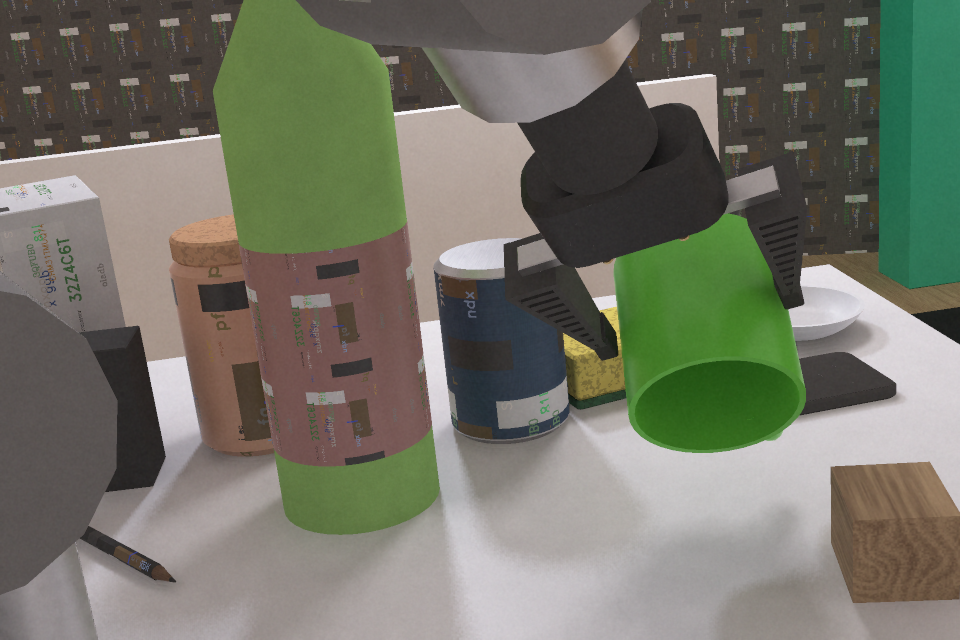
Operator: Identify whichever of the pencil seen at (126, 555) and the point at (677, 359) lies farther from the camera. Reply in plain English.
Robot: The pencil seen at (126, 555) is further away.
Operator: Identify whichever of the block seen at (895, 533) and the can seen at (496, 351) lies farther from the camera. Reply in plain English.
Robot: The can is further away.
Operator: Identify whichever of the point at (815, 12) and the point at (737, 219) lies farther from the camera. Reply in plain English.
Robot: The point at (815, 12) is further away.
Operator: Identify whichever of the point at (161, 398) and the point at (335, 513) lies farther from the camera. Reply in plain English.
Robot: The point at (161, 398) is further away.
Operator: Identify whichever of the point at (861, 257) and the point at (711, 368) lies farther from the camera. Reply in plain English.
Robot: The point at (861, 257) is further away.
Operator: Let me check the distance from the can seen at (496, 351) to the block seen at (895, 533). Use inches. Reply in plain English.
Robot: About 10.2 inches, straight-line.
